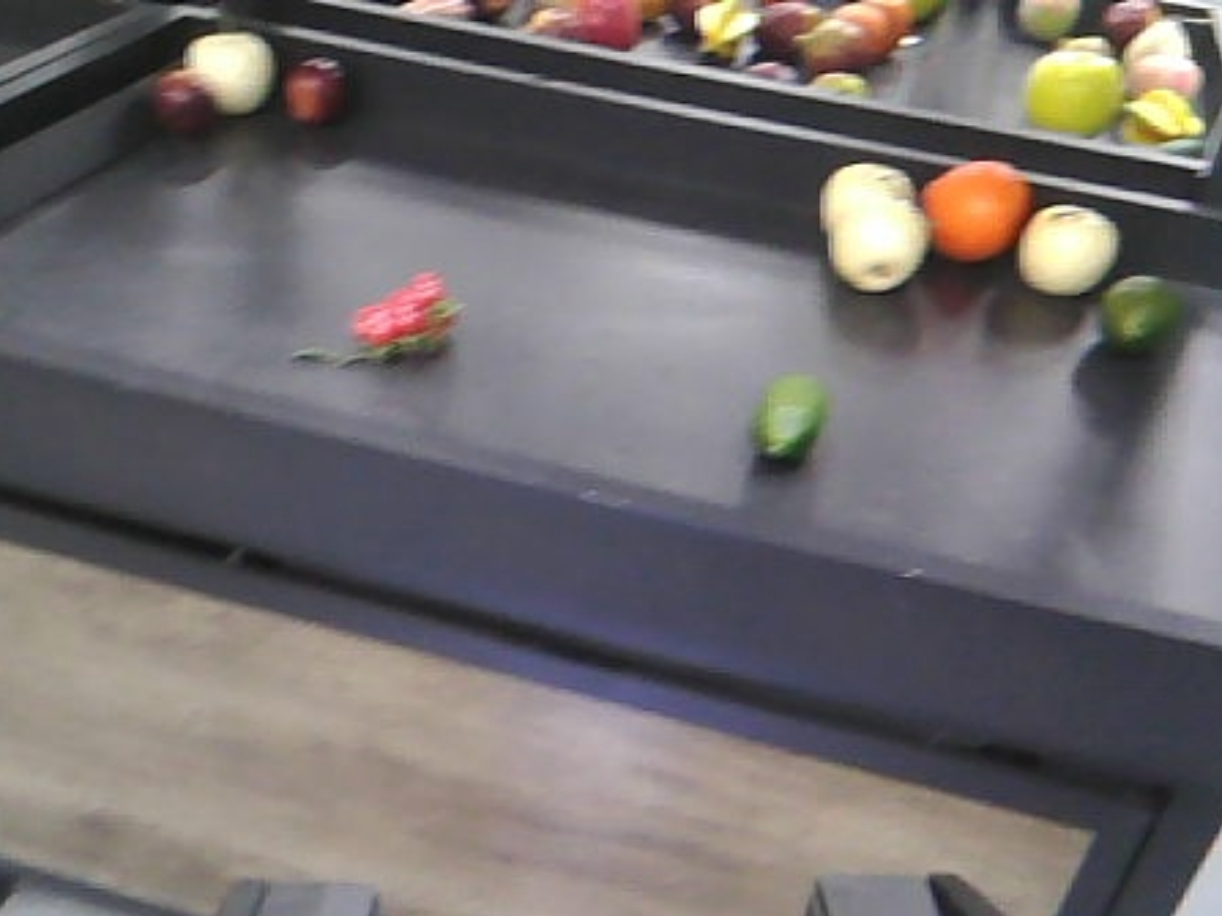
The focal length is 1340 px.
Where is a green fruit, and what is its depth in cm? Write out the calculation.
Position in the image: (1141, 307)
Opposite edges: (1141, 277), (1141, 351)
Size in the image = 351 - 277 = 74 px
Physical size: about 6.7 cm
Depth = focal length * physical size / size in the image = 1340 * 6.7 / 74 = 121.3 cm
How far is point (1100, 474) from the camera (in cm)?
101.4
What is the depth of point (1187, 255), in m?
1.308
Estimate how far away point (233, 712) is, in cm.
110.8
